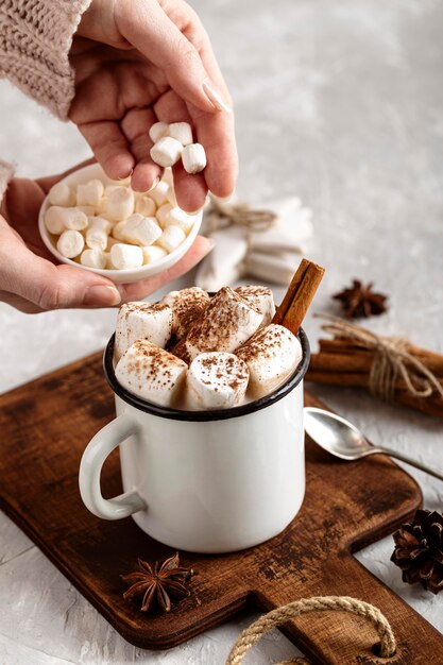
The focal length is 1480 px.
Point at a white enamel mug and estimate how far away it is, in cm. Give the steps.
Location: (203, 467)
Opposite edges: (80, 476), (303, 461)
Size in pixels = √((303 − 80)² + (476 − 461)²) = 224 px
Physical size ≈ 9.5 cm
Distance from the camera = focal length × physical size ÷ size in pixels = 1480 × 9.5 ÷ 224 = 62.8 cm
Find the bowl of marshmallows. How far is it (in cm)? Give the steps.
Location: (123, 214)
Opposite edges: (55, 256), (204, 167)
Size in pixels = √((204 − 55)² + (256 − 167)²) = 174 px
Physical size ≈ 8.5 cm
Distance from the camera = focal length × physical size ÷ size in pixels = 1480 × 8.5 ÷ 174 = 72.3 cm
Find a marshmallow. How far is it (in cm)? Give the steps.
Location: (223, 324)
Opposite edges: (187, 352), (252, 305)
Size in pixels = √((252 − 187)² + (352 − 305)²) = 80 px
Physical size ≈ 3.4 cm
Distance from the camera = focal length × physical size ÷ size in pixels = 1480 × 3.4 ÷ 80 = 62.9 cm
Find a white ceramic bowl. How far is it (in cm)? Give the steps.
Location: (113, 274)
Opposite edges: (43, 202), (170, 266)
Size in pixels = √((170 − 43)² + (266 − 202)²) = 142 px
Physical size ≈ 6.9 cm
Distance from the camera = focal length × physical size ÷ size in pixels = 1480 × 6.9 ÷ 142 = 71.9 cm
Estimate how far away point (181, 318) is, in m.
0.642
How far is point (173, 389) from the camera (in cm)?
60.2
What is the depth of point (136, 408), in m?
0.610
